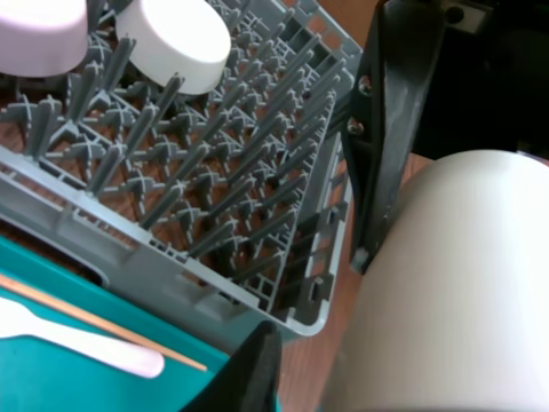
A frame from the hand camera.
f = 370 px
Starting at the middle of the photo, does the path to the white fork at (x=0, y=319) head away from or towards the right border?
Away from
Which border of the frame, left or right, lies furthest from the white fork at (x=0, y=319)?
Right
